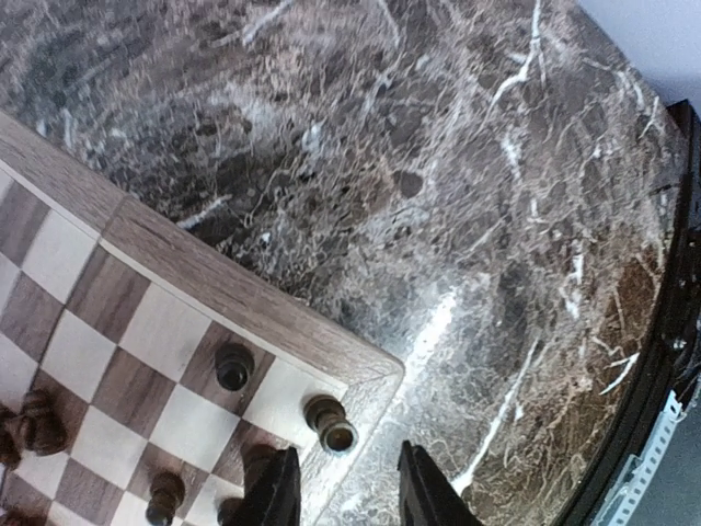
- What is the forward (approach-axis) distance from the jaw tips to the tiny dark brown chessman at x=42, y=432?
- 9 mm
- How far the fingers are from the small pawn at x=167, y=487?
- 89 mm
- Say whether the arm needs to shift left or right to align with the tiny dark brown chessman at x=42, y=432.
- left
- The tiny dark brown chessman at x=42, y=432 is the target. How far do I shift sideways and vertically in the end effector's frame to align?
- left: 126 mm, then down: 21 mm
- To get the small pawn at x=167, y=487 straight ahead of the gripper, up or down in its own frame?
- down
